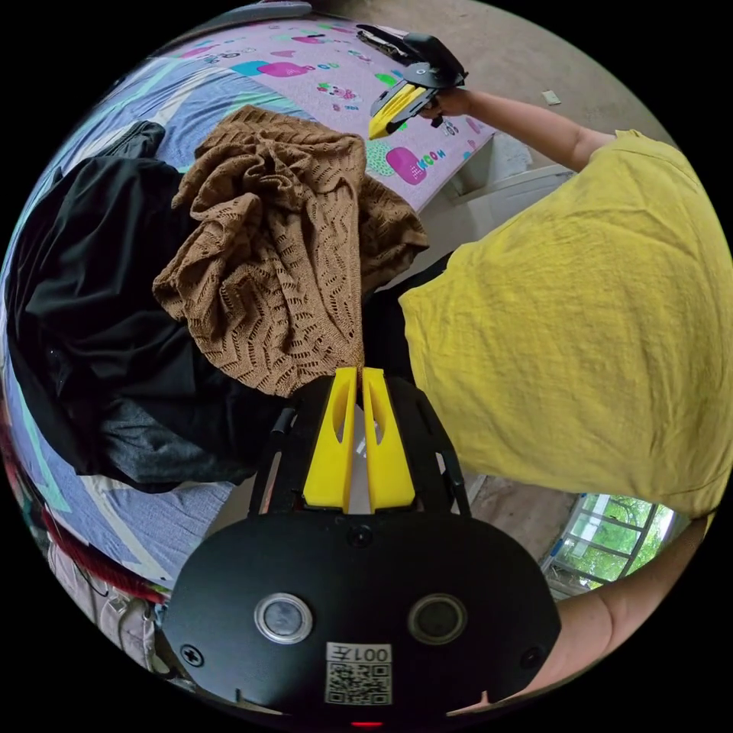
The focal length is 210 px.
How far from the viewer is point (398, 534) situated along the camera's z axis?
0.152 ft

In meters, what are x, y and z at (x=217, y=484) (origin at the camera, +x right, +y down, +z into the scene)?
(-0.256, 0.188, 0.274)

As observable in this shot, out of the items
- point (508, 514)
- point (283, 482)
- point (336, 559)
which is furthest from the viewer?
point (508, 514)

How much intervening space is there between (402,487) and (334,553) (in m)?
0.032

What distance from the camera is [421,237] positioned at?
1.198ft

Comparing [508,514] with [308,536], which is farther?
[508,514]

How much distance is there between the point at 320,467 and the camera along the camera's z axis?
0.229 feet

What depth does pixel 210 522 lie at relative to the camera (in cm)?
26.7

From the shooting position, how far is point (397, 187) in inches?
16.37

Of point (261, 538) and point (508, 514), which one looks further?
point (508, 514)

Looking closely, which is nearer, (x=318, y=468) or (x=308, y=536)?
(x=308, y=536)

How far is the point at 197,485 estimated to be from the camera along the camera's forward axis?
0.255m

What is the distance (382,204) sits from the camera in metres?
0.318

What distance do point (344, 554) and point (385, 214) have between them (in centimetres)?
39.1

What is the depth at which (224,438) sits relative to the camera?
0.234 meters

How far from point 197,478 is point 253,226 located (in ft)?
1.111

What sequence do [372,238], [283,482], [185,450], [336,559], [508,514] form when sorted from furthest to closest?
1. [508,514]
2. [372,238]
3. [185,450]
4. [283,482]
5. [336,559]

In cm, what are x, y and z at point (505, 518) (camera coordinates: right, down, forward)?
(183.8, 199.4, 215.0)

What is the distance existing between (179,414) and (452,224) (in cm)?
201.9

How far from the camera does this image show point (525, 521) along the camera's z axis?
197.9 centimetres

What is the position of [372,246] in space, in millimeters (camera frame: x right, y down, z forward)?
(4, -207, 318)

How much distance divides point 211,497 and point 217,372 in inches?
9.37

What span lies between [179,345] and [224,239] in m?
0.128
